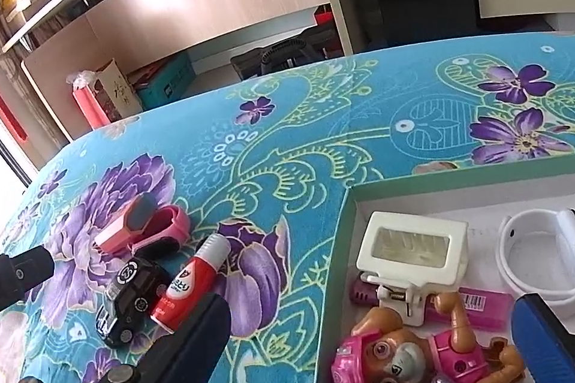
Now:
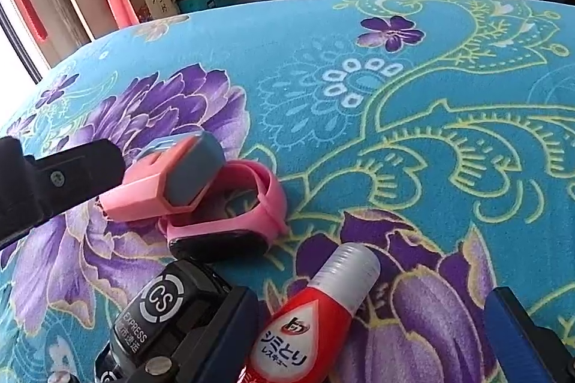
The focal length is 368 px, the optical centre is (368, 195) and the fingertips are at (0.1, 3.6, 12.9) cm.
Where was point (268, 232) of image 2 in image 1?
[178, 237]
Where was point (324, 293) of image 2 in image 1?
[198, 257]
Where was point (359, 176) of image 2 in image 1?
[227, 203]
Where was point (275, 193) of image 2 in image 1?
[181, 217]
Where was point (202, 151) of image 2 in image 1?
[144, 201]
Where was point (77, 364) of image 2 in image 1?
[86, 331]
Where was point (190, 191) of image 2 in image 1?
[140, 222]
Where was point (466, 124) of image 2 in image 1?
[287, 160]
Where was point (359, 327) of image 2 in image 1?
[222, 276]
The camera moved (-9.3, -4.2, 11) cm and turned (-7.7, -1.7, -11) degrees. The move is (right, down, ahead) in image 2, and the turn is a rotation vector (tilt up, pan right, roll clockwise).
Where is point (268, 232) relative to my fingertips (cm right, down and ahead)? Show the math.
Same point in image 1: (178, 237)
Lens distortion: large, but it mostly cancels out here
Corrected for the turn = (178, 237) rotated by (7.7, 1.7, 11) degrees = (192, 152)
Parallax in y = 152 - 232 = -80 px
Pixels from centre = 152 - 195 = -43 px
Depth = (focal length * move down - pixels from centre * move ahead) / parallax = (368 * (-4.2) - (-43) * 11) / (-80) = (-1545.6 - (-473)) / (-80) = -1072.6 / (-80) = 13.4 cm
Right of the camera = (x - centre x) * depth / focal length = (268 - 368) * 13.4 / 368 = -3.6 cm
Down from the camera = (y - centre y) * depth / focal length = (232 - 195) * 13.4 / 368 = 1.3 cm
Offset = (right, down, depth) - fingertips = (-3.6, 1.3, 13.4) - (0.1, 3.6, 12.9) = (-3.7, -2.3, 0.5) cm
Between the fingers? no
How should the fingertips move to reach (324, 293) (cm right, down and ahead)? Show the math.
Same point in image 1: (198, 257)
Lens distortion: large, but it mostly cancels out here
Corrected for the turn = (198, 257) rotated by (7.7, 1.7, 11) degrees = (208, 175)
Parallax in y = 175 - 293 = -118 px
Pixels from centre = 175 - 195 = -20 px
Depth = (focal length * move down - pixels from centre * move ahead) / parallax = (368 * (-4.2) - (-20) * 11) / (-118) = (-1545.6 - (-220)) / (-118) = -1325.6 / (-118) = 11.2 cm
Right of the camera = (x - centre x) * depth / focal length = (324 - 368) * 11.2 / 368 = -1.3 cm
Down from the camera = (y - centre y) * depth / focal length = (293 - 195) * 11.2 / 368 = 3.0 cm
Offset = (right, down, depth) - fingertips = (-1.3, 3.0, 11.2) - (0.1, 3.6, 12.9) = (-1.4, -0.6, -1.7) cm
Between the fingers? yes
